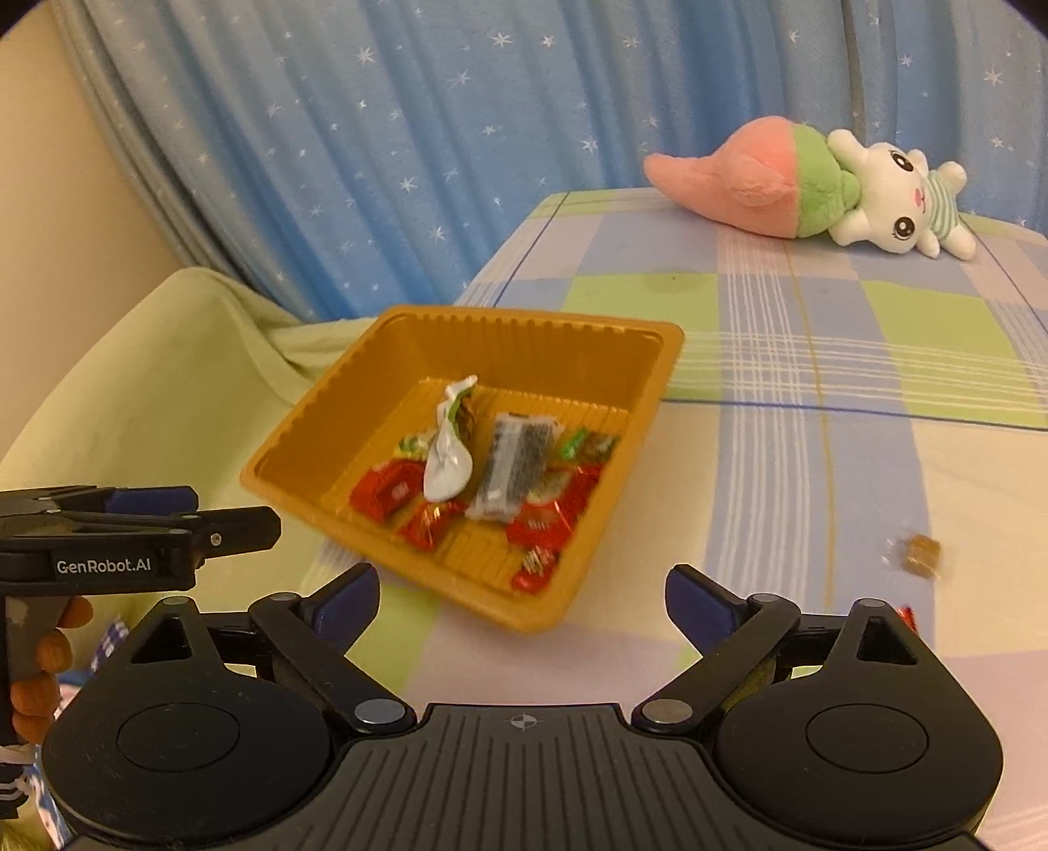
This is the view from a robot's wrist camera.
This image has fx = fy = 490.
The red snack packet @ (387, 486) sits 33.6 cm from the camera.
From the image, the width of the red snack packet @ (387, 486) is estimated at 3.5 cm.
